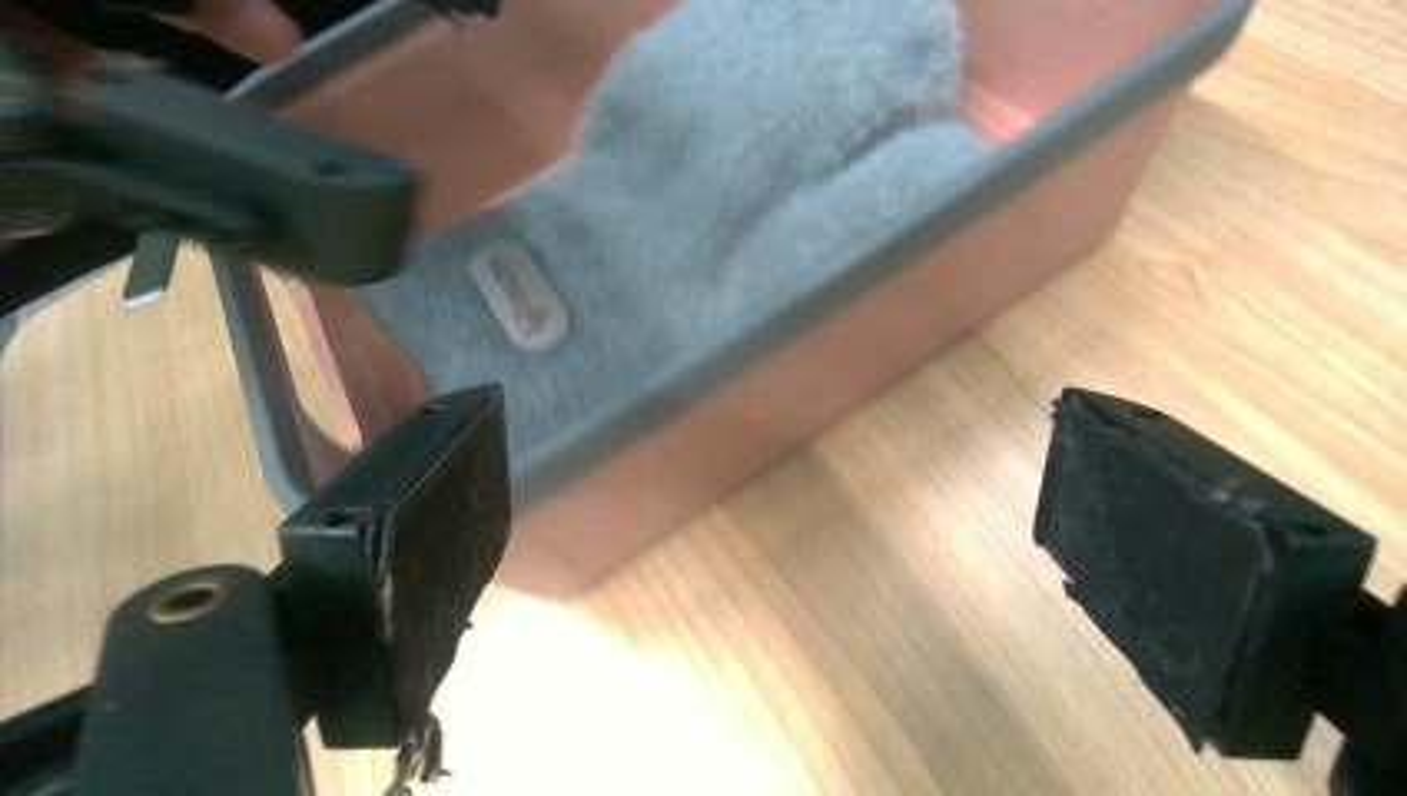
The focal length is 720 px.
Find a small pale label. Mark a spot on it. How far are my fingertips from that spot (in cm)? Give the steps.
Where the fingertips would meet: at (759, 439), depth ≈ 11.2 cm
Small pale label: at (506, 273), depth ≈ 19.8 cm
Ahead = object depth - fingertip depth = 19.8 - 11.2 = 8.6 cm
Right of the fingertips ≈ -6.3 cm
Down from the fingertips ≈ -4.0 cm
Total distance = √(ahead² + right² + down²) = √(8.6² + (-6.3)² + (-4.0)²) = 11.4 cm
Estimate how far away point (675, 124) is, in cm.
21.0
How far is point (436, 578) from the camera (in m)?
0.074
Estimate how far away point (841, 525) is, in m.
0.215
